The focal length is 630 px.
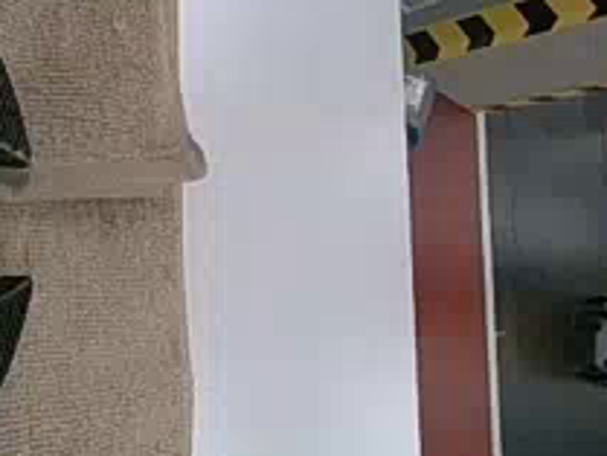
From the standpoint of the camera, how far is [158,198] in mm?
238

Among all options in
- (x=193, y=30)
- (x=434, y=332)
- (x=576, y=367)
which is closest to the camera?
(x=193, y=30)

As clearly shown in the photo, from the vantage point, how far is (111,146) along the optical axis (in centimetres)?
22.4

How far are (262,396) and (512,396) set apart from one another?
10.122 feet

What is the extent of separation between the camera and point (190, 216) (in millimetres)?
274

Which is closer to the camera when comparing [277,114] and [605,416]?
[277,114]

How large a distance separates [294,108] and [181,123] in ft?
0.353

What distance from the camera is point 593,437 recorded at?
440.8cm

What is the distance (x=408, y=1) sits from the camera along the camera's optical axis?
222.6 centimetres

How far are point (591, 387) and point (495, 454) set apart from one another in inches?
77.42

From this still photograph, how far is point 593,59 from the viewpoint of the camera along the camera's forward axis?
7.525 feet

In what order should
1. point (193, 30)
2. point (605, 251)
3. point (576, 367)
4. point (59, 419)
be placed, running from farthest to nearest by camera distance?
point (605, 251) > point (576, 367) > point (193, 30) > point (59, 419)

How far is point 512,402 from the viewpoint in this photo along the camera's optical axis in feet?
10.234

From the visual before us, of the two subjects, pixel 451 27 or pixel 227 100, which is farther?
pixel 451 27

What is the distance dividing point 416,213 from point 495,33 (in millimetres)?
687

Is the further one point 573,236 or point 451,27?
point 573,236

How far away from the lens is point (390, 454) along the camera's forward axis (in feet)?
1.316

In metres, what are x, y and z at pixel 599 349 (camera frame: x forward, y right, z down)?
(4.725, 2.109, 0.874)

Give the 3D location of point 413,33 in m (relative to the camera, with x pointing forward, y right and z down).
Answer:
(2.230, 0.379, -0.680)

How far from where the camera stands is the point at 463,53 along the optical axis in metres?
2.193

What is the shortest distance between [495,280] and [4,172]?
9.997 feet

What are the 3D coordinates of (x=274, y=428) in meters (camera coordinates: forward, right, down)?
(0.310, -0.015, 0.098)

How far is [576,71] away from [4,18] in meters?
2.533
